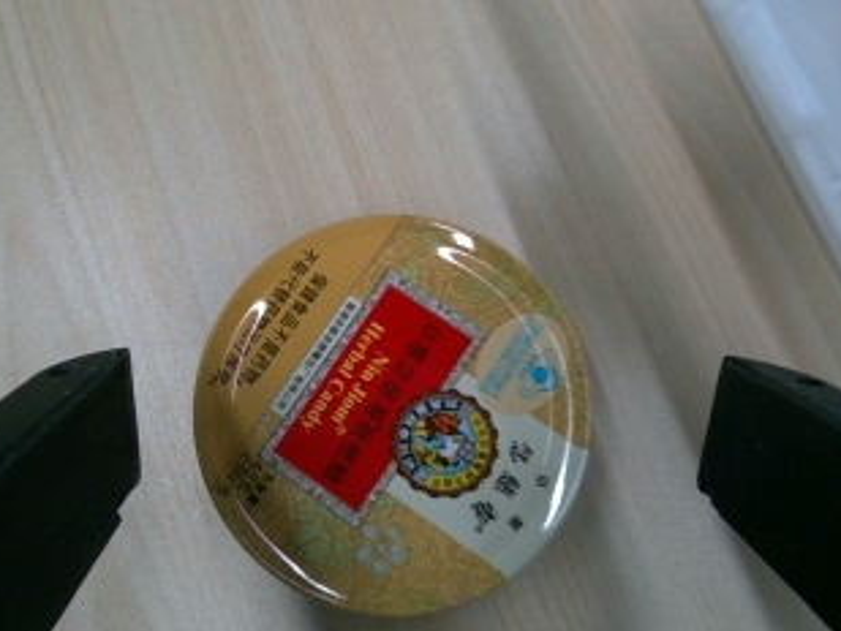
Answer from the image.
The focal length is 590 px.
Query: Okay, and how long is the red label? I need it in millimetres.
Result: 35 mm
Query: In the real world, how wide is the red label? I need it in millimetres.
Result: 15 mm
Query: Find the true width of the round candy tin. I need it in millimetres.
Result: 69 mm
